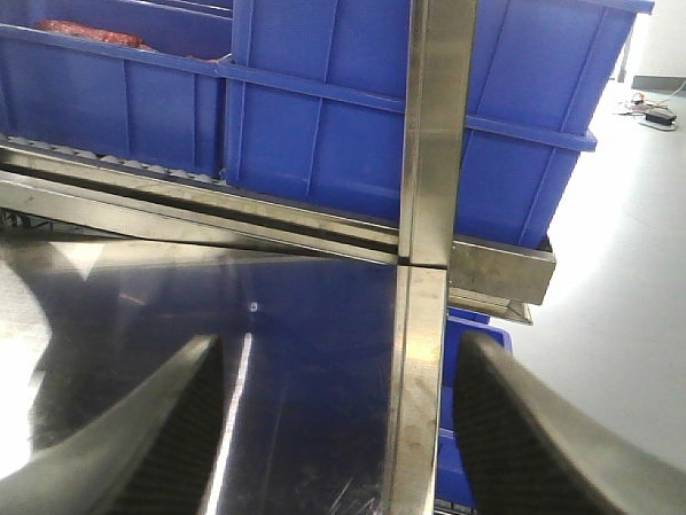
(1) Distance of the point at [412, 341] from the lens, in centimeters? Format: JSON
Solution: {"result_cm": 56.4}
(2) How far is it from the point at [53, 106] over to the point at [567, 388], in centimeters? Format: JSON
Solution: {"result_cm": 148.8}
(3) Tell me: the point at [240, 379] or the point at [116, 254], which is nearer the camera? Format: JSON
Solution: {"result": "point at [240, 379]"}
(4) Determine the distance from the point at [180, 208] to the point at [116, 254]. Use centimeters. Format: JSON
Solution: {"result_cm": 10.8}
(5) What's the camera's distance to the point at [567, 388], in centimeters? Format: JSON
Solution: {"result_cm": 166.7}
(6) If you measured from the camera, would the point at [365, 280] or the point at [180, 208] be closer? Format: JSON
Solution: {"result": "point at [365, 280]"}
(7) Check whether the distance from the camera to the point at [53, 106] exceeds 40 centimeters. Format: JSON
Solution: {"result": true}
